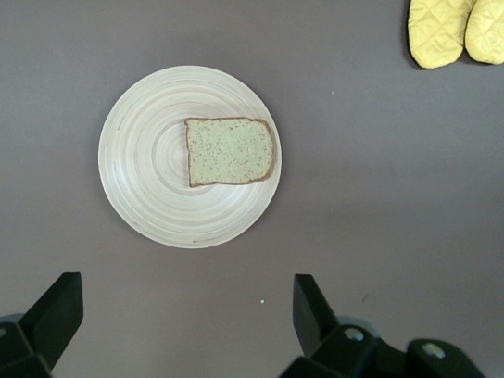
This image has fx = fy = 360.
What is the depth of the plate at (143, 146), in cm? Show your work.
Real size ≈ 30.1 cm
Opposite edges: (98, 157), (281, 157)
Size in the image = 281 - 98 = 183 px
Distance = focal length * real size / size in the image = 360 * 30.1 / 183 = 59.2 cm
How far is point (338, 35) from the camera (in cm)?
61.3
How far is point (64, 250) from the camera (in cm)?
63.9
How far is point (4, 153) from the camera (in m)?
0.62
